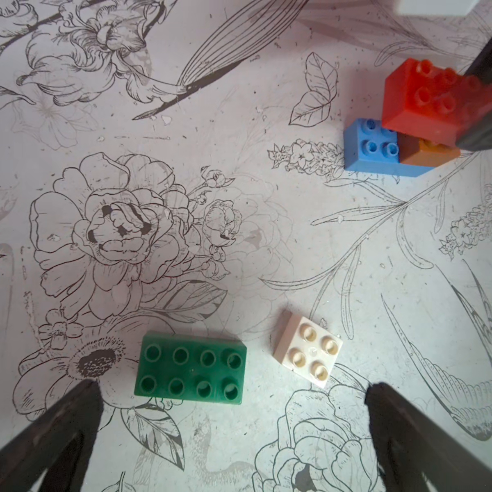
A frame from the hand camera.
> Which half of the photo could be discarded by mistake without losing the blue brick @ x=372, y=146, right or left?
left
> Suppose the orange brick @ x=428, y=154 was accidentally set down in the white brick @ x=309, y=354's spot. To return it, should it go left or right in this view?
right
> Measuring x from the photo's centre, increasing to the right, is the blue brick @ x=372, y=146's horizontal error positive or negative?
positive
> In a left-right flipped copy of this picture, which side would the green brick @ x=191, y=373 be on relative to the orange brick @ x=428, y=154, left or right?
right
> To keep a tool well away from the green brick @ x=191, y=373, on which side of the white brick @ x=309, y=354 should it wait, right or left in the image?
right
